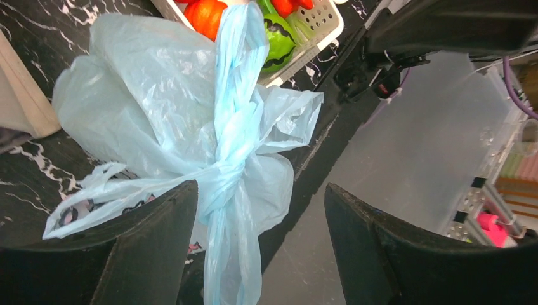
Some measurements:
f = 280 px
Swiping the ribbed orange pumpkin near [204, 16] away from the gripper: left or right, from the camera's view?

left

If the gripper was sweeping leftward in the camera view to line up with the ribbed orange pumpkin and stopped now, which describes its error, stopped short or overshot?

stopped short

